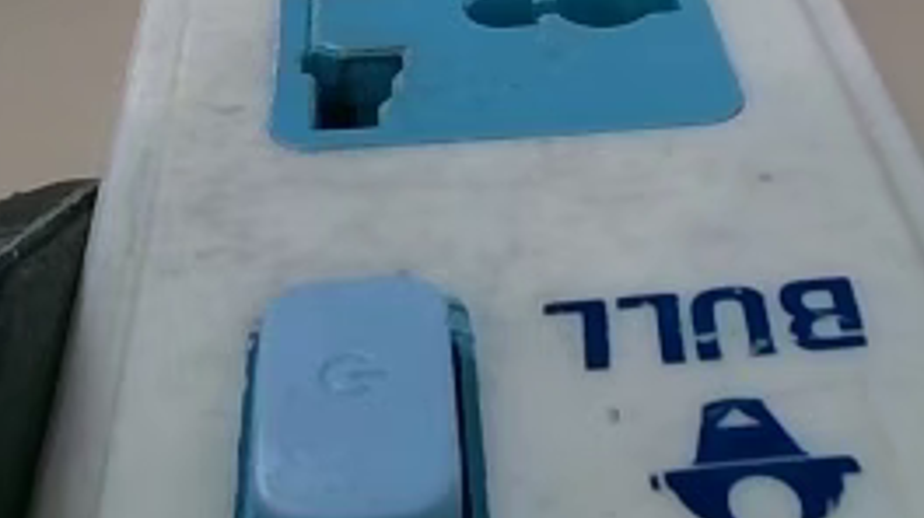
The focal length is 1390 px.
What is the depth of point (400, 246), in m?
0.08
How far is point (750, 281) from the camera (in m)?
0.08
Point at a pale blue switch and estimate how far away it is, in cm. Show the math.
Location: (355, 425)
Endpoints: (243, 432), (470, 432)
Size in pixels = 470 - 243 = 227 px
Physical size ≈ 1.1 cm
Depth = focal length * physical size / size in pixels = 1390 * 1.1 / 227 = 6.7 cm
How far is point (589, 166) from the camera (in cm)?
8.5
